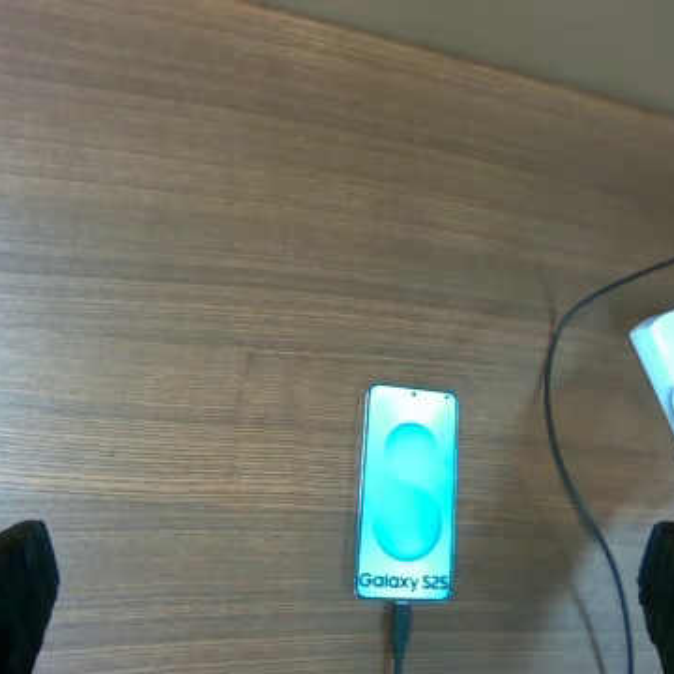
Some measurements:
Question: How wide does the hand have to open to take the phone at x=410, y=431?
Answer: 7.0 centimetres

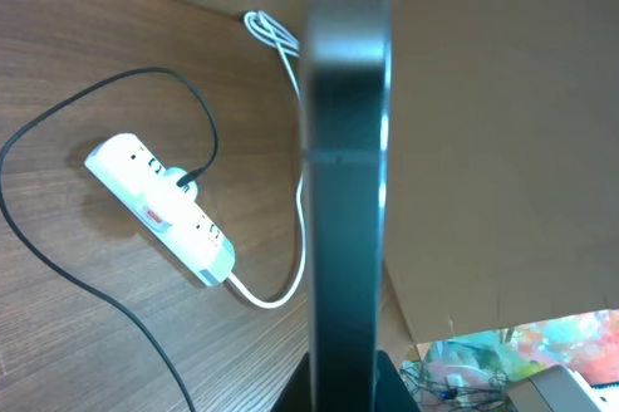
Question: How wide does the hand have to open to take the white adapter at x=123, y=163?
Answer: 6.8 centimetres

